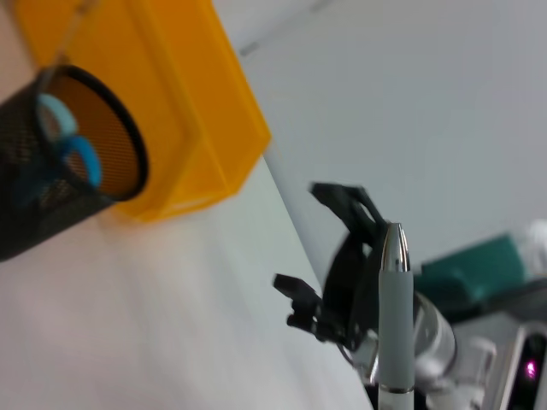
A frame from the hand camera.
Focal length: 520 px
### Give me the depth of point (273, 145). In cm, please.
The depth is 82.8 centimeters.

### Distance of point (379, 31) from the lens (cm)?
It's roughly 73.3 centimeters from the lens.

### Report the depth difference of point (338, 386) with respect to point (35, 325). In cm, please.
Close to 32.7 centimeters.

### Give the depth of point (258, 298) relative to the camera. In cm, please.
Around 59.4 centimeters.

